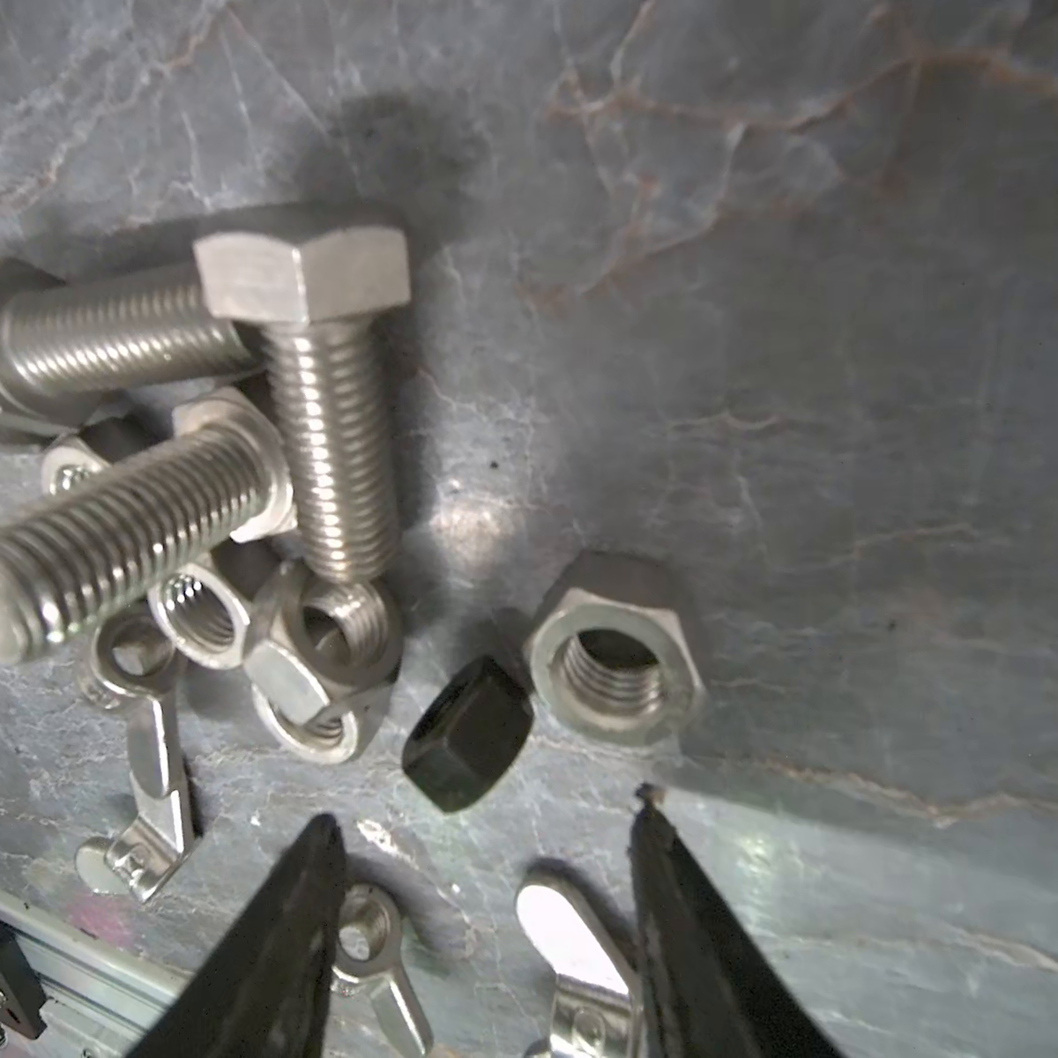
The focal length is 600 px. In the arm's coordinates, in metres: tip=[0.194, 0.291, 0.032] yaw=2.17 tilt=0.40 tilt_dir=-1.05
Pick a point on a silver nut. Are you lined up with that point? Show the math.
Silver nut: at (615, 674)
Where the gripper would land: (522, 743)
Gap right in the picture ≈ 0.017 m
Gap up in the picture ≈ 0.023 m
Picture right, in the arm's axes = (cos(yaw), sin(yaw)) = (cos(2.17), sin(2.17)) = (-0.564, 0.826)
Picture up, in the arm's axes = (-sin(yaw), cos(yaw)) = (-0.826, -0.564)
Move = gap right * picture right + gap up * picture up = 0.017 * (-0.564, 0.826) + 0.023 * (-0.826, -0.564) = (-0.029, 0.001) m
Goal = tip + move = (0.194, 0.291) + (-0.029, 0.001) = (0.165, 0.292) m
Distance to move = sqrt((-0.029)^2 + 0.001^2) = 0.029 m
Lined up (within 0.02 m)? 0.029 >= 0.02, so no
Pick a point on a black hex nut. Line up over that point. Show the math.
Black hex nut: at (463, 747)
Where the gripper would land: (522, 743)
Gap right in the picture ≈ -0.003 m
Gap up in the picture ≈ 0.017 m
Picture right, in the arm's axes = (cos(yaw), sin(yaw)) = (cos(2.17), sin(2.17)) = (-0.564, 0.826)
Picture up, in the arm's axes = (-sin(yaw), cos(yaw)) = (-0.826, -0.564)
Move = gap right * picture right + gap up * picture up = -0.003 * (-0.564, 0.826) + 0.017 * (-0.826, -0.564) = (-0.012, -0.012) m
Goal = tip + move = (0.194, 0.291) + (-0.012, -0.012) = (0.182, 0.279) m
Distance to move = sqrt((-0.012)^2 + (-0.012)^2) = 0.017 m
Lined up already (within 0.02 m)? 0.017 < 0.02, so yes
